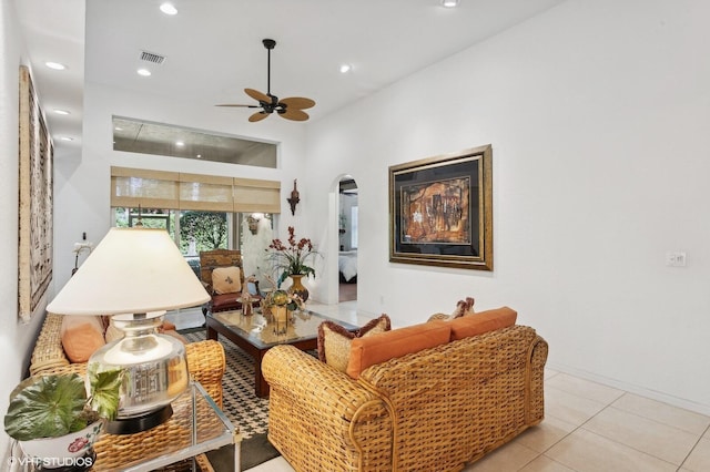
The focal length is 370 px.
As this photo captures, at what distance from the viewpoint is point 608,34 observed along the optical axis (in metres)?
3.22

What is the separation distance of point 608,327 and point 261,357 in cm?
299

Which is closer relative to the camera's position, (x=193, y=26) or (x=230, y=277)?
(x=193, y=26)

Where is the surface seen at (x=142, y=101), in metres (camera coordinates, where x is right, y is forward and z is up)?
(-3.24, 5.64, 2.06)

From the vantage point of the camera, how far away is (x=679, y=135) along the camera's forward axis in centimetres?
285

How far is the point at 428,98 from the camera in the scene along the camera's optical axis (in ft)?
16.0

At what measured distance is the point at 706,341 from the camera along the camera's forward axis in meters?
2.74

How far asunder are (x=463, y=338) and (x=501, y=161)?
2.58 m

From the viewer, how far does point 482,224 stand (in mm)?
4191

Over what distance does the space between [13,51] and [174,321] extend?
4572mm

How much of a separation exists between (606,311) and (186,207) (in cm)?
582

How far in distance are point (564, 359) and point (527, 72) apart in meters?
2.90

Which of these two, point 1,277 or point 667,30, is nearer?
point 1,277

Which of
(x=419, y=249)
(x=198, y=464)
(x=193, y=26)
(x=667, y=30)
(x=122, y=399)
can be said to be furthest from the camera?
(x=419, y=249)

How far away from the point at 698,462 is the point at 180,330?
5.22m

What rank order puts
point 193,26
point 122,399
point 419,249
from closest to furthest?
point 122,399
point 193,26
point 419,249

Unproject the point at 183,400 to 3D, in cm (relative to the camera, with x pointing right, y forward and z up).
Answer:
(-81, 175, -78)

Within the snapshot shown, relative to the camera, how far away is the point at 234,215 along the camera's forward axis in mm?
6664

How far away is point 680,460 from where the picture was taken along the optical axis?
2.17m

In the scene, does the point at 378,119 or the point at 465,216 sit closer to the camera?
the point at 465,216

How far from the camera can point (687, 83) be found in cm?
281

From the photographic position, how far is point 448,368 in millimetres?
1880

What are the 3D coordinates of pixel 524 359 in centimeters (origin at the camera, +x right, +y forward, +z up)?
(108, 236, -79)
